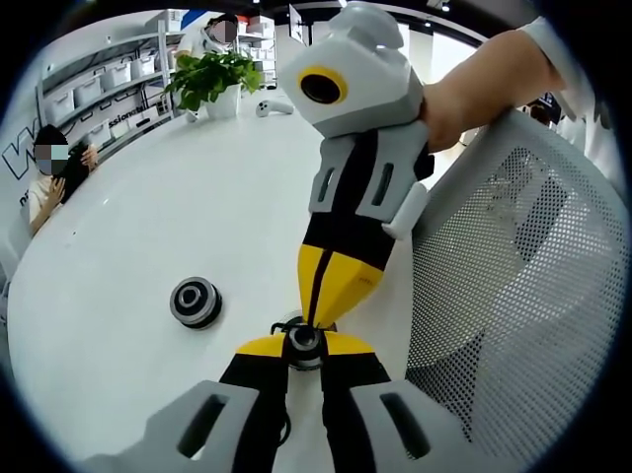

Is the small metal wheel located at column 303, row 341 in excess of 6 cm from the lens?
yes

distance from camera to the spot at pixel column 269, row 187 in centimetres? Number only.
27.4

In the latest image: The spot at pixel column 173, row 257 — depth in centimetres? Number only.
18.7

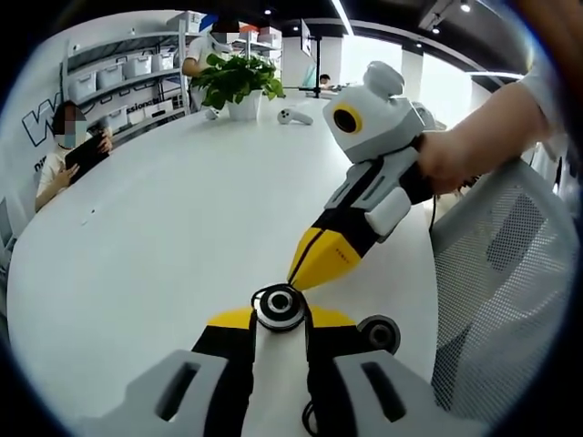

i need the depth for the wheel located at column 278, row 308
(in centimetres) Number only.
13.6

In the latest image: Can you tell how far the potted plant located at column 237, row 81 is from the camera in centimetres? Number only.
53.2

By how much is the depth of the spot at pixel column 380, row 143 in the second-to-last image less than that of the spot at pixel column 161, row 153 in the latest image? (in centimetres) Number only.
33.9

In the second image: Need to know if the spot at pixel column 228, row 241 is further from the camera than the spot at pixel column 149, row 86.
no

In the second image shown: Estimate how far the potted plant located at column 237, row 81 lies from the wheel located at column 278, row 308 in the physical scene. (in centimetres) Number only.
70.8

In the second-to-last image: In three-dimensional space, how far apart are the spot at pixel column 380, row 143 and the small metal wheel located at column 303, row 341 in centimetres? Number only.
13.0

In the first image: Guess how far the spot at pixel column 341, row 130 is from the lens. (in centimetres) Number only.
12.6

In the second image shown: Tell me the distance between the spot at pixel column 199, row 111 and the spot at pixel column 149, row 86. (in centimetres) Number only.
166.5

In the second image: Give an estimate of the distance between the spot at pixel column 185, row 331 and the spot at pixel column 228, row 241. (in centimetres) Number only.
11.2

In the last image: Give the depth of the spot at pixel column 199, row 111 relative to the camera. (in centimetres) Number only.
101.4

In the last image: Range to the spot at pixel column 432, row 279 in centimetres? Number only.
17.4

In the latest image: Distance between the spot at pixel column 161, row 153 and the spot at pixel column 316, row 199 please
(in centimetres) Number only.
47.4

